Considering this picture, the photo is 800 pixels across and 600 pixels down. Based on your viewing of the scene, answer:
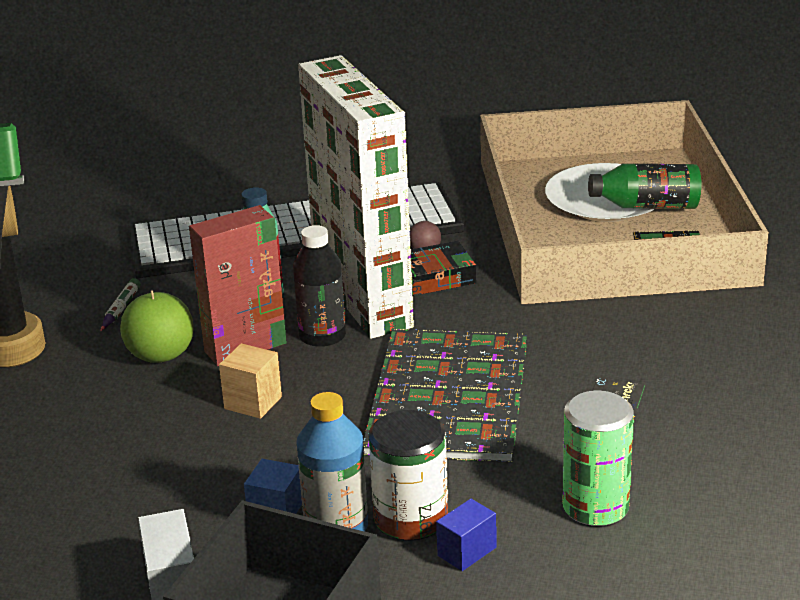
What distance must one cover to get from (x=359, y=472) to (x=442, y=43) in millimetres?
1298

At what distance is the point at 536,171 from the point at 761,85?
469mm

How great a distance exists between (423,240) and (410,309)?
168 millimetres

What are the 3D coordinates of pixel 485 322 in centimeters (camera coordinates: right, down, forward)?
(10.3, 2.7, 184.3)

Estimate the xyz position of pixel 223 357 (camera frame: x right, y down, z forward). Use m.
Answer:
(-0.205, 0.067, 1.782)

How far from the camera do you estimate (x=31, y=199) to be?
2.174m

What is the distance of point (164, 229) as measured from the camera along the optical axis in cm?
205.1

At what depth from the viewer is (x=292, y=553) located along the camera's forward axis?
1.443 m

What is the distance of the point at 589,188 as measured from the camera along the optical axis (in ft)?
6.584

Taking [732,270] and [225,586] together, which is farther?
[732,270]

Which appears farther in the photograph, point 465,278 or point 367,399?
point 465,278

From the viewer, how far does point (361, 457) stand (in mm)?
1475

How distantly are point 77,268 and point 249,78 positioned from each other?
640mm

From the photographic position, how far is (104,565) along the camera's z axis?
1.489 meters

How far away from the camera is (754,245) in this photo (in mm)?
1859

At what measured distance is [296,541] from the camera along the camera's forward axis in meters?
1.432

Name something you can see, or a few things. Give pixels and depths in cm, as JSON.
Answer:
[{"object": "bottle", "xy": [319, 290], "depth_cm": 177.2}, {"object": "box", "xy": [359, 189], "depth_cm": 172.6}]
